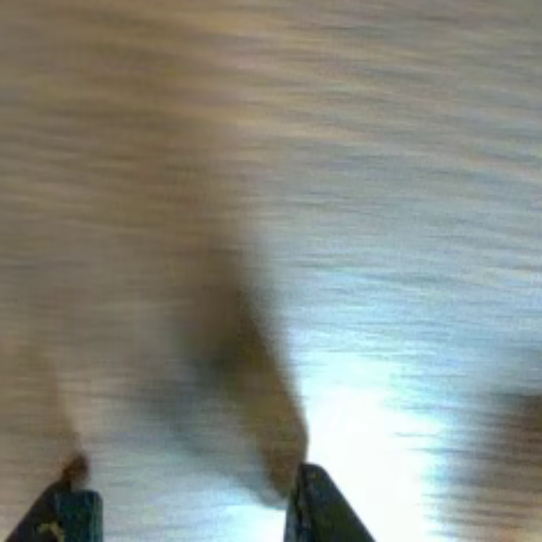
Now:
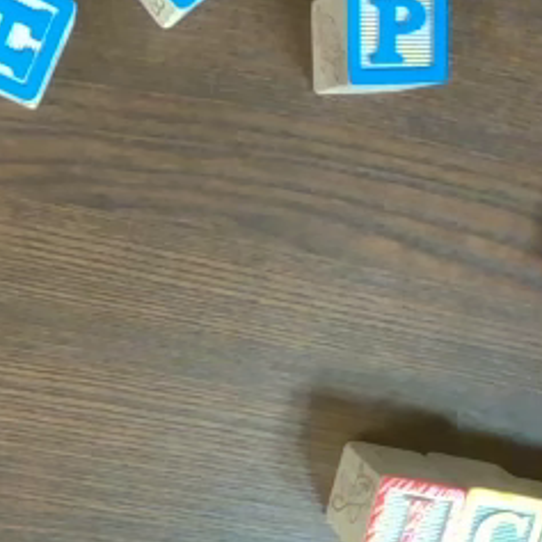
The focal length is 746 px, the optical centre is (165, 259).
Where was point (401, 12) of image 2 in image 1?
out of view
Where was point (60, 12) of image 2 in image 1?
out of view
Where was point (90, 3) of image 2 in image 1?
out of view
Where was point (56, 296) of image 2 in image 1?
out of view
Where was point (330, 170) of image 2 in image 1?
out of view
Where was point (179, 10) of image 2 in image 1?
out of view
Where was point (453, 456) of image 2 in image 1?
out of view
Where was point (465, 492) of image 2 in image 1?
out of view
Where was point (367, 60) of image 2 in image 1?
out of view
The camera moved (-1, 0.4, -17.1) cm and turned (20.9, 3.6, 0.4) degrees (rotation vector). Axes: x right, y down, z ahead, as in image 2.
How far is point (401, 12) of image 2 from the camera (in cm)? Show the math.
In image 1: out of view, so can't triangulate
Depth ≈ 21.3 cm
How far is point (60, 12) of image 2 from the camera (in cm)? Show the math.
In image 1: out of view, so can't triangulate
Depth ≈ 20.0 cm
